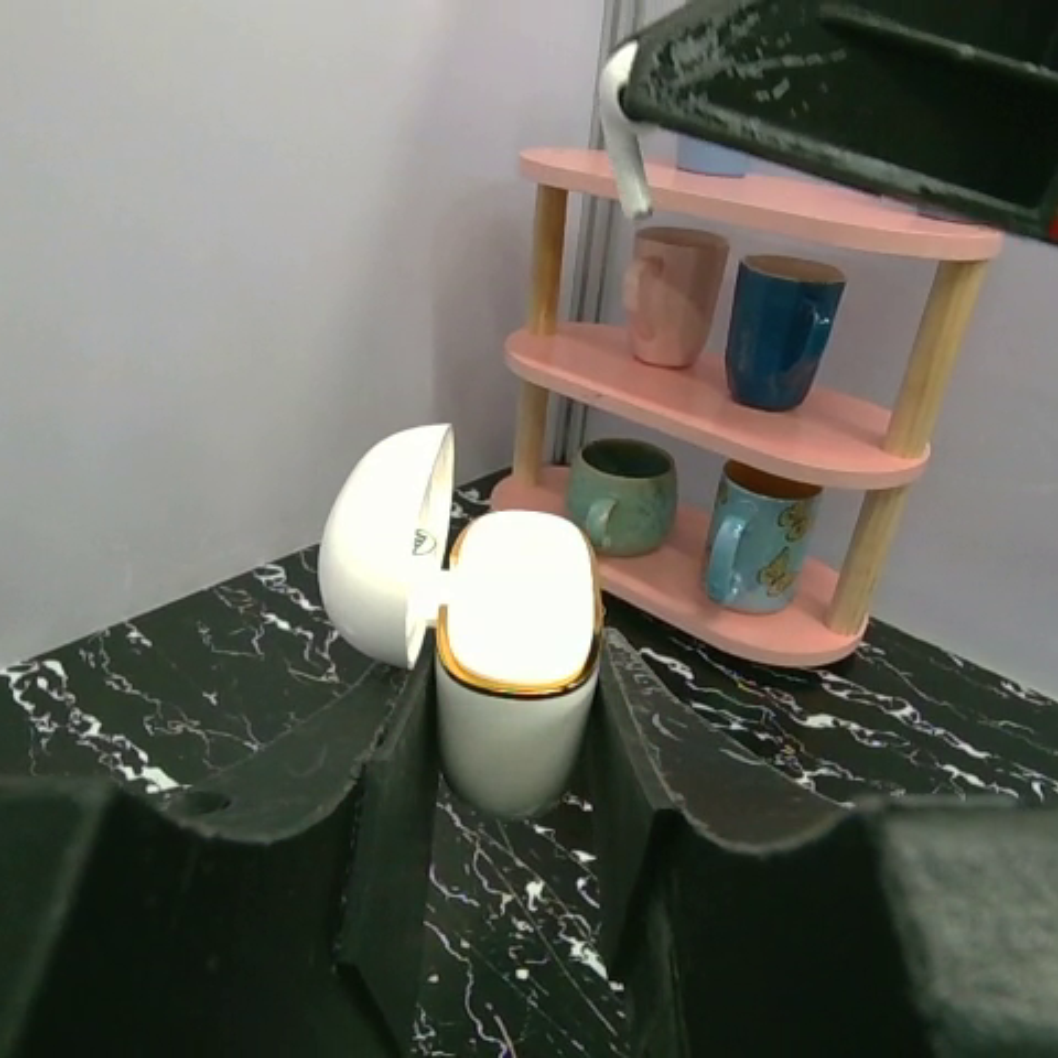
The mug at (x=787, y=298) less wide than 1 inch? Answer yes or no.
Answer:
No
What's the biggest dimension of the mug at (x=787, y=298)? Roughly is fine. Spell it out.
Answer:
Five inches
